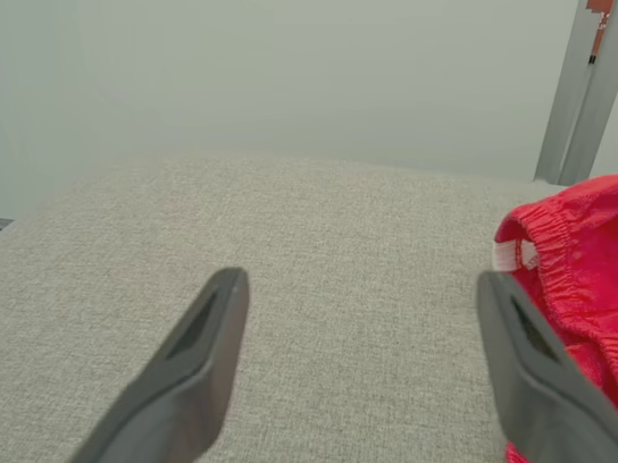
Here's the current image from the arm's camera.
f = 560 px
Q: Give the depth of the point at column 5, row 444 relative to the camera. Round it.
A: 23 centimetres
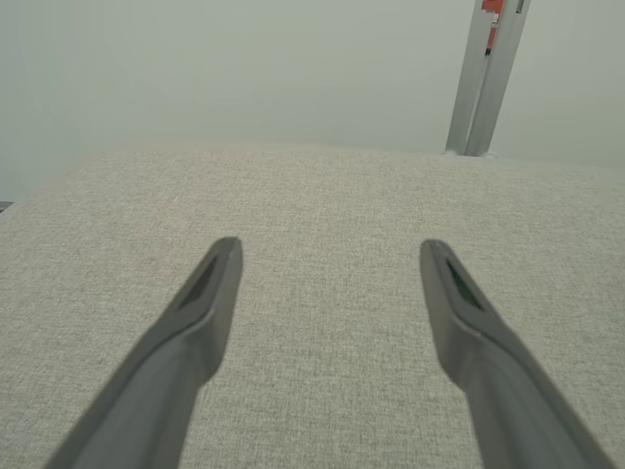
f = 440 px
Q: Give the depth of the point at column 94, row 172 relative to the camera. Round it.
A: 40 centimetres
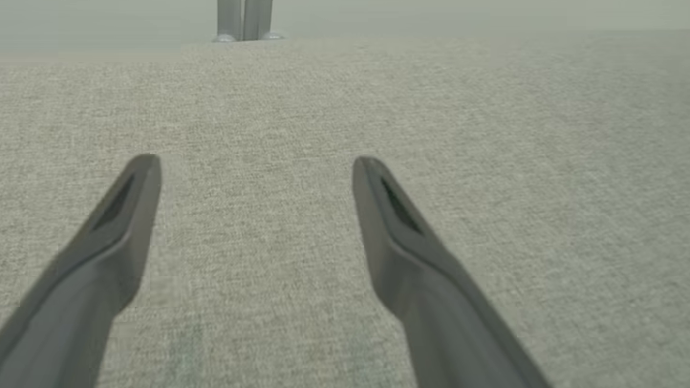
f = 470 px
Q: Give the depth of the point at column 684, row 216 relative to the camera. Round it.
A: 22 centimetres
